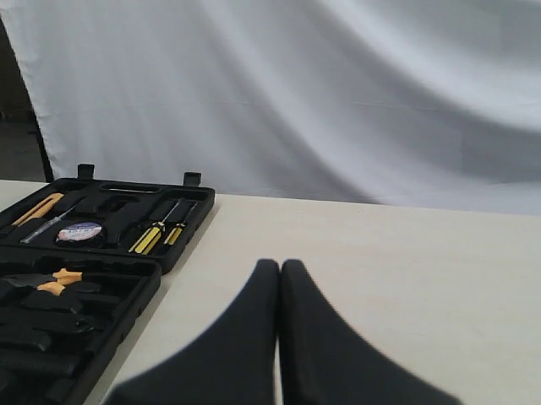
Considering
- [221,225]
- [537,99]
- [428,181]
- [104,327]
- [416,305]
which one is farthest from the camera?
[428,181]

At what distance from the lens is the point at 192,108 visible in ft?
3.947

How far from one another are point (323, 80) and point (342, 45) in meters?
0.101

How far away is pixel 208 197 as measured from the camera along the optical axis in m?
0.657

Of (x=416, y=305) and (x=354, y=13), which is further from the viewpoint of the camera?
(x=354, y=13)

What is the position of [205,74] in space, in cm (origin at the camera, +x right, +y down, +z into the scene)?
(-17.7, -30.9, 116.0)

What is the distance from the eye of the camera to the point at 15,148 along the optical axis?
10.949ft

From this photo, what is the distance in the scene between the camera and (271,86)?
1146mm

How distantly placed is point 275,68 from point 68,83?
1.966ft

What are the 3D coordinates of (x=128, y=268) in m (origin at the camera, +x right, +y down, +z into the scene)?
(-0.153, 0.091, 0.457)

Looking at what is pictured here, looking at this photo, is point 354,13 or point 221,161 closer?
point 354,13

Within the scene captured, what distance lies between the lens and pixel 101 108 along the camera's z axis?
1223mm

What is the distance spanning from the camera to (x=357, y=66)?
1099mm

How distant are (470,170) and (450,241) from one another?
24.48 inches

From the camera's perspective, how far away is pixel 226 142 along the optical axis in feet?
4.060

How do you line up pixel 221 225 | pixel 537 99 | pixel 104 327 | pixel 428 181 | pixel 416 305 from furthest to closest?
pixel 428 181 > pixel 537 99 > pixel 221 225 > pixel 416 305 > pixel 104 327

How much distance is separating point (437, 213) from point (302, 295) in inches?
24.45

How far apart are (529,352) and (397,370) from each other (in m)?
0.412

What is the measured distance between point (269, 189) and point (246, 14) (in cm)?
50.3

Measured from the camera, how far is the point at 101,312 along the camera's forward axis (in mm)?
386

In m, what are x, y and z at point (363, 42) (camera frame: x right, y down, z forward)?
(0.240, -0.364, 1.063)

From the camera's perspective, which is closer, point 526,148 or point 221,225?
point 221,225

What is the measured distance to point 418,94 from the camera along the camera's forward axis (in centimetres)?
107.2
